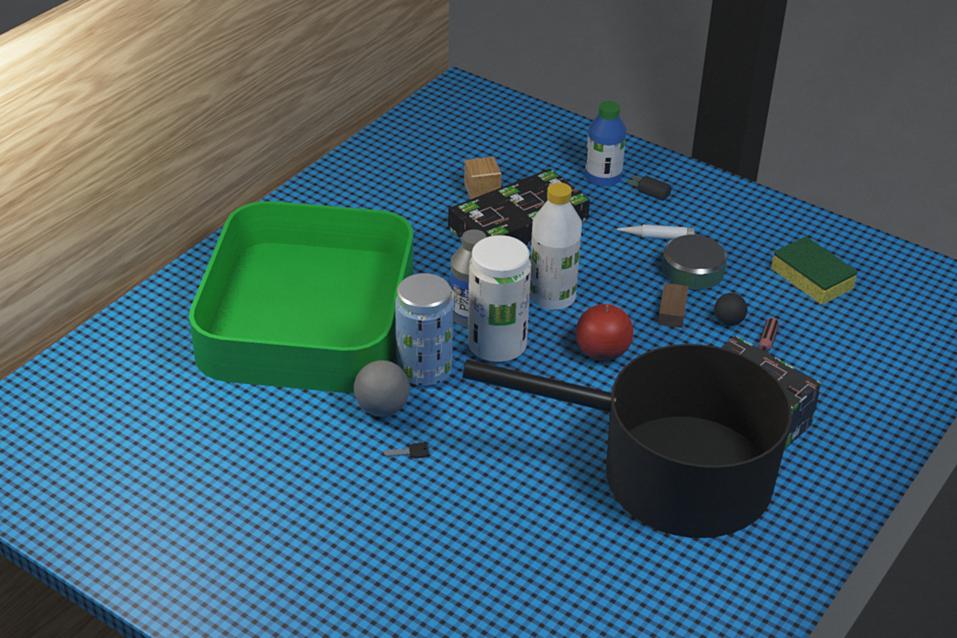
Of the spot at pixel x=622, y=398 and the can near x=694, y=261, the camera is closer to the spot at pixel x=622, y=398.
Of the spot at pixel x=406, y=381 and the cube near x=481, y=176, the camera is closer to the spot at pixel x=406, y=381.
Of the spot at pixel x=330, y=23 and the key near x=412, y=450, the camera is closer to the key near x=412, y=450.
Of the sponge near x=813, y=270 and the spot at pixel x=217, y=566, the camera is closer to the spot at pixel x=217, y=566.
